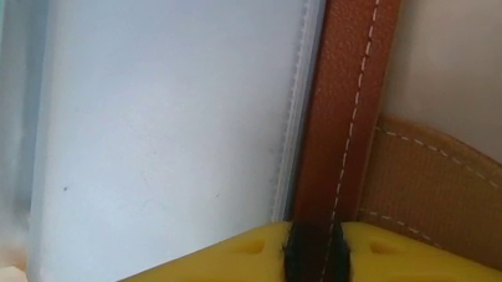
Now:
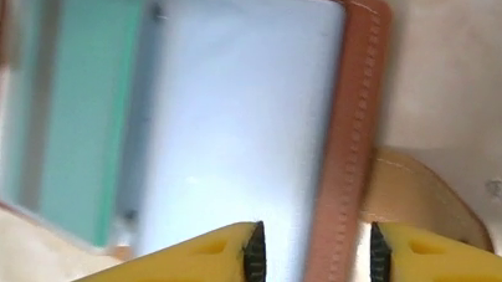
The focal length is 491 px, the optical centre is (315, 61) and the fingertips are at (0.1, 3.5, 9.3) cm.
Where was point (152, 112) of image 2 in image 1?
[42, 53]
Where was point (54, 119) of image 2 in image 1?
out of view
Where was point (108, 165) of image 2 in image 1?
out of view
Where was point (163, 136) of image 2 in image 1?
[59, 88]
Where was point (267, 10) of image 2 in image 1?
out of view
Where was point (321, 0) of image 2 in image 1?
out of view
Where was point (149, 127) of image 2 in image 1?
[39, 76]
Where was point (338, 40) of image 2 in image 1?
out of view
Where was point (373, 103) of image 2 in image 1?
[387, 44]
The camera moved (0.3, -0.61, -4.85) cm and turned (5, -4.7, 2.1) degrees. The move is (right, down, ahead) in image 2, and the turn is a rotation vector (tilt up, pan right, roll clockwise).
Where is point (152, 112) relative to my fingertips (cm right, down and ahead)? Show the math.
Match in image 1: (42, 53)
Lens distortion: small
Corrected for the turn = (42, 53) rotated by (-5, 4.7, -2.1) degrees = (92, 104)
Shift in x = 92 - 152 = -60 px
Pixels from centre = 92 - 315 = -223 px
Depth = (focal length * move right - pixels from centre * move ahead) / shift = (491 * 0.3 - (-223) * (-4.85)) / (-60) = (147.3 - 1081.55) / (-60) = -934.25 / (-60) = 15.6 cm
Right of the camera = (x - centre x) * depth / focal length = (152 - 315) * 15.6 / 491 = -5.2 cm
Down from the camera = (y - centre y) * depth / focal length = (112 - 61) * 15.6 / 491 = 1.6 cm
From the fingertips = (right, down, depth) - fingertips = (-5.2, 1.6, 15.6) - (0.1, 3.5, 9.3) = (-5.3, -1.9, 6.3) cm
Between the fingers? no
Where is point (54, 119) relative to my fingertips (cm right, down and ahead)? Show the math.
Match in image 1: out of view, so can't triangulate
Depth by eye: about 17.2 cm
Right of the camera: about -9.3 cm
Down from the camera: about 2.1 cm
From the fingertips = (right, down, depth) - fingertips = (-9.3, 2.1, 17.2) - (0.1, 3.5, 9.3) = (-9.4, -1.4, 7.9) cm
Between the fingers? no
